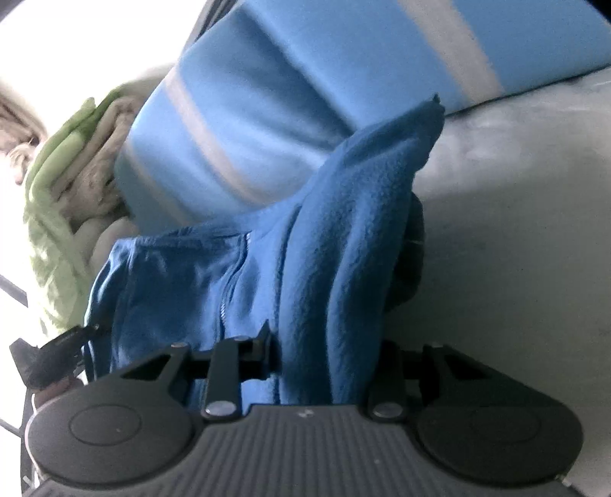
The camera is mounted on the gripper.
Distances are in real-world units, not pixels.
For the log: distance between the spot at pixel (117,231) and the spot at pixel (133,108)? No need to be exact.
About 0.47 m.
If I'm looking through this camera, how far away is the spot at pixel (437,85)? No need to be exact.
0.24 m, roughly.
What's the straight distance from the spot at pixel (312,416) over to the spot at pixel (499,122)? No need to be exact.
0.32 m
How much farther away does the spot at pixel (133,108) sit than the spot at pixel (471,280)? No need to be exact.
The spot at pixel (133,108) is farther by 0.55 m.
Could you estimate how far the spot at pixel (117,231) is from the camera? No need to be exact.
Its depth is about 0.62 m.
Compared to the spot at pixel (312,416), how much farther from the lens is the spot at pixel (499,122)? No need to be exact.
Around 0.17 m deeper.
